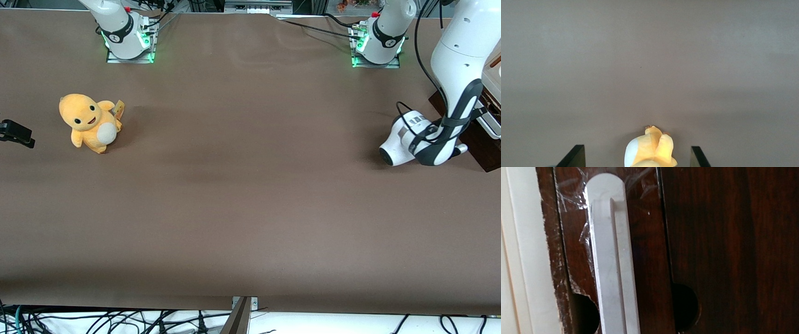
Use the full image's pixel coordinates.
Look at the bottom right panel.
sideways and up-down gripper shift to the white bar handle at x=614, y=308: right 0.1 centimetres and up 1.5 centimetres
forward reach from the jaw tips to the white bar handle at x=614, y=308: 0.6 centimetres
